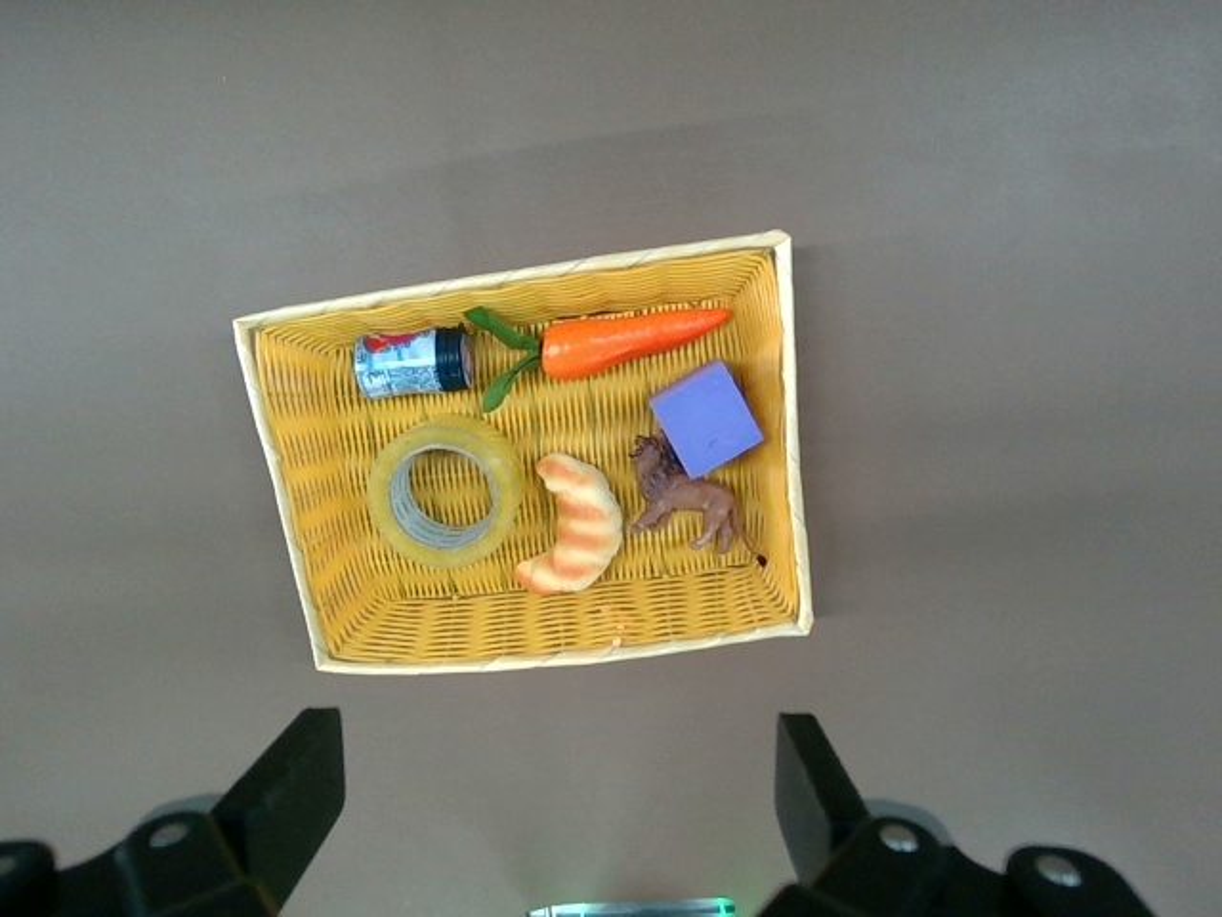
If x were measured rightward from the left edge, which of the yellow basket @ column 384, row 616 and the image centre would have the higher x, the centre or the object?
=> The centre
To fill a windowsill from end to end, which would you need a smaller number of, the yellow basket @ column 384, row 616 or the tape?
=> The yellow basket
